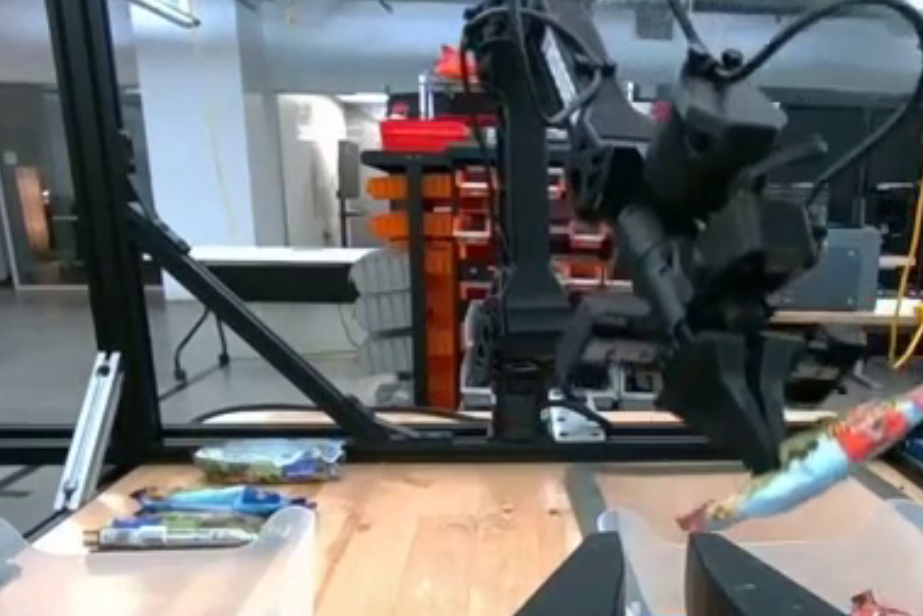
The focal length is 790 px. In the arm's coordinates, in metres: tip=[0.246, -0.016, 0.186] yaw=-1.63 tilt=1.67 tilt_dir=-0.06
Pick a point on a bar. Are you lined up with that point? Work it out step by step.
Bar: pixel (831, 456)
Going straight down, the gripper lands: below the image
Offset right in the image ≈ 0.108 m
Offset up in the image ≈ 0.250 m
Image right, in the arm's axes = (cos(yaw), sin(yaw)) = (cos(-1.63), sin(-1.63)) = (-0.059, -0.998)
Image up, in the arm's axes = (-sin(yaw), cos(yaw)) = (0.998, -0.059)
Move = offset right * image right + offset up * image up = 0.108 * (-0.059, -0.998) + 0.250 * (0.998, -0.059) = (0.243, -0.123) m
New position = tip + move = (0.246, -0.016) + (0.243, -0.123) = (0.489, -0.139) m
Distance to move = sqrt(0.243^2 + (-0.123)^2) = 0.272 m
Lined up (within 0.02 m)? 0.272 >= 0.02, so no
